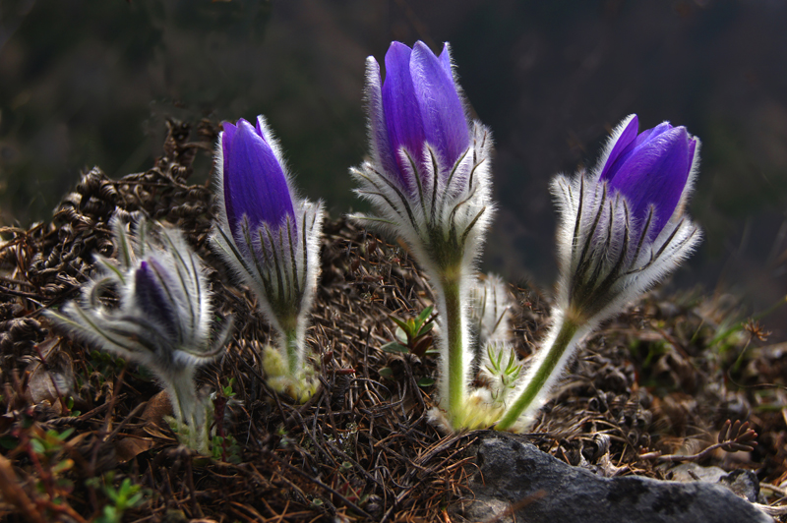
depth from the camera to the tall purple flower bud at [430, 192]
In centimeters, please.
15.1 centimeters
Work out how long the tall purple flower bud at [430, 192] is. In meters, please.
0.092 meters
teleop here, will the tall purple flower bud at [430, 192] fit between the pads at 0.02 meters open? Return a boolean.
false
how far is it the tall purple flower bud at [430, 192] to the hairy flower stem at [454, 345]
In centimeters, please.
4.0 centimeters
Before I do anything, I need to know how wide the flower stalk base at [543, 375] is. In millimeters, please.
6 millimeters
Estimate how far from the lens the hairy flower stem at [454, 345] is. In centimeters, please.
16.3 centimeters
